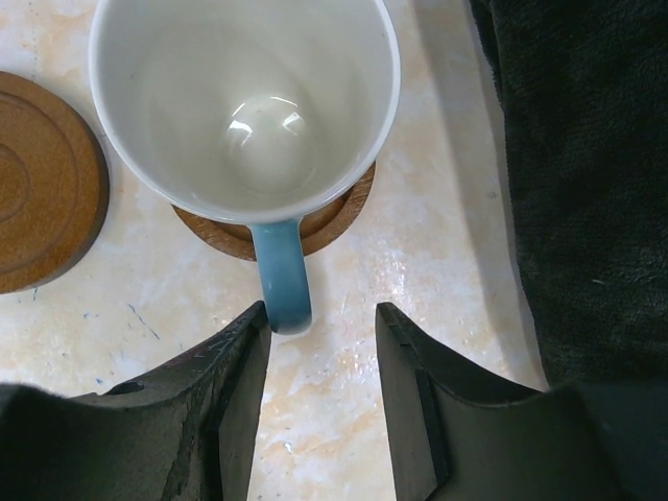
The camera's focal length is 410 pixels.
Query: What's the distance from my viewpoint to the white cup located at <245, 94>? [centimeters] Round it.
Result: about 19 centimeters
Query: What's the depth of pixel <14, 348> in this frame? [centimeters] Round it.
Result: about 21 centimeters
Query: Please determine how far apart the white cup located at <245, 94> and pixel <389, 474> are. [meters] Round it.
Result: about 0.21 meters
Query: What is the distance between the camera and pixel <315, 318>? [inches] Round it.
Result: about 9 inches
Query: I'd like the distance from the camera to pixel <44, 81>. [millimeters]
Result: about 206 millimeters
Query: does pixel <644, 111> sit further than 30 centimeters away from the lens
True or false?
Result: false
